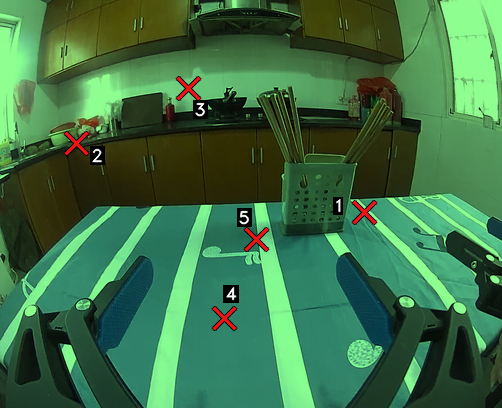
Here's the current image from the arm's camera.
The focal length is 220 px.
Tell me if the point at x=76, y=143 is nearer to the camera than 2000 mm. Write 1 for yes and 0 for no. 1
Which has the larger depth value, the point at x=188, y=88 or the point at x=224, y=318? The point at x=188, y=88
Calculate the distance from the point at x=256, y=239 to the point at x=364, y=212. 282 mm
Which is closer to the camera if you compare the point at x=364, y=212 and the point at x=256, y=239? The point at x=256, y=239
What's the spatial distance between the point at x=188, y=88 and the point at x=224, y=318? 1940 mm
